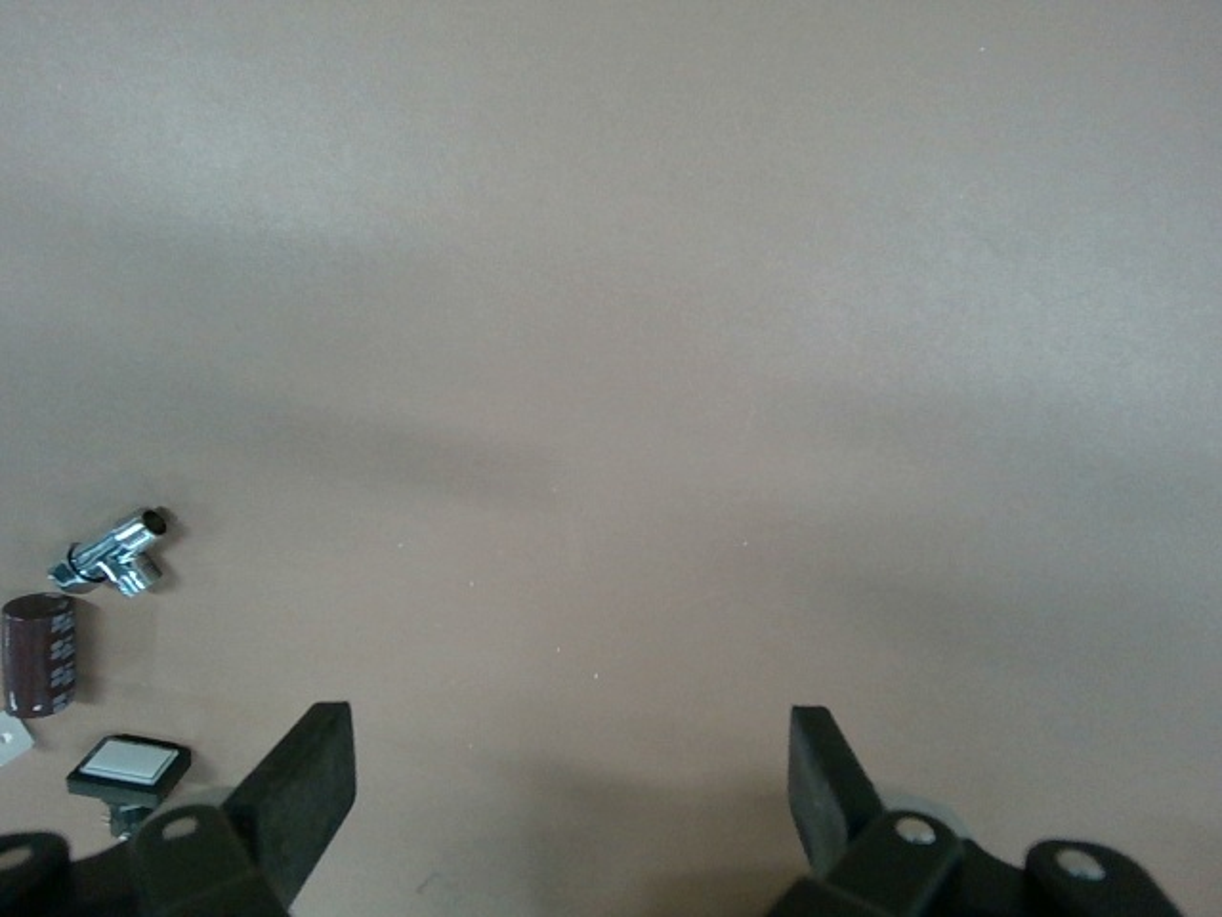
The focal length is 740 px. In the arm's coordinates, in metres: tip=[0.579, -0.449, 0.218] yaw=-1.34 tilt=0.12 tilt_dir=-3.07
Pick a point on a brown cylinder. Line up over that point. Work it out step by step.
Brown cylinder: at (35, 621)
Going straight down, the gripper lands at: (604, 497)
Error right in the image ≈ -0.297 m
Error up in the image ≈ -0.058 m
Image right, in the arm's axes = (cos(yaw), sin(yaw)) = (cos(-1.34), sin(-1.34)) = (0.229, -0.973)
Image up, in the arm's axes = (-sin(yaw), cos(yaw)) = (0.973, 0.229)
Move = error right * image right + error up * image up = -0.297 * (0.229, -0.973) + (-0.058) * (0.973, 0.229) = (-0.124, 0.276) m
Goal = tip + move = (0.579, -0.449) + (-0.124, 0.276) = (0.455, -0.173) m
Length of the move = sqrt((-0.124)^2 + 0.276^2) = 0.303 m
Already lined up (within 0.02 m)? 0.303 >= 0.02, so no
